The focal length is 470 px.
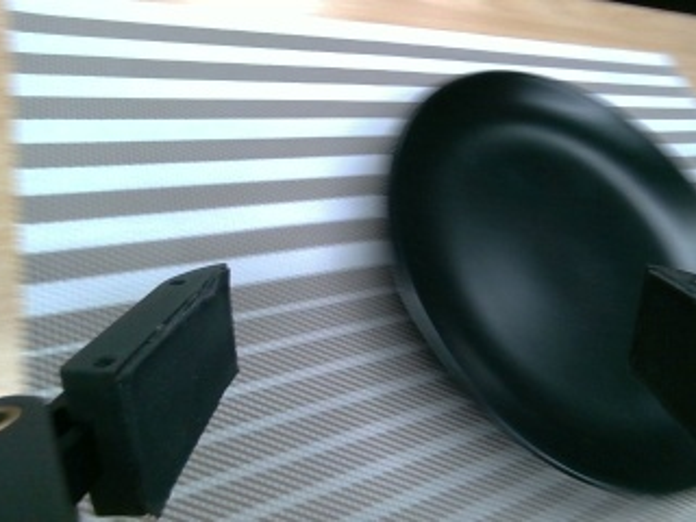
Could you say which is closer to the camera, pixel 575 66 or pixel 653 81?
pixel 575 66

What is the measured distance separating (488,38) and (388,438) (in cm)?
26.7

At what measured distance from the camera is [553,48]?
330mm

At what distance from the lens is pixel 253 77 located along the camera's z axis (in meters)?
0.229

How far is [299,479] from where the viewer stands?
0.156 meters

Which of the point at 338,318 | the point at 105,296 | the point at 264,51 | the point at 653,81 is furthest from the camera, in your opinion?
the point at 653,81

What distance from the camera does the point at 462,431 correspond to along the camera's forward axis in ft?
0.586

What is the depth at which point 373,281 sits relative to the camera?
197 millimetres

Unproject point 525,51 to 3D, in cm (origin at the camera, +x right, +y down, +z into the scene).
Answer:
(12.3, -14.5, 31.5)

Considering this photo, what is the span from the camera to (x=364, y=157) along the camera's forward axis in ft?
0.744

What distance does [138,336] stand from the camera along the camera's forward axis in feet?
0.238

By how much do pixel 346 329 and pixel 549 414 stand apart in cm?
8.8

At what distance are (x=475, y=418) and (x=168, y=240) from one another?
13.5 cm

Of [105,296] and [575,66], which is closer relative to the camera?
[105,296]

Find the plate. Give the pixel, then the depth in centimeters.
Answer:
[551,270], 22.2 centimeters

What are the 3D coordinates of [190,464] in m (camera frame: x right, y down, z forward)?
(-0.048, 0.063, 0.150)

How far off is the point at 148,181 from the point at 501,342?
6.15 inches

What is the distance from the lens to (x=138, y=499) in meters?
0.070
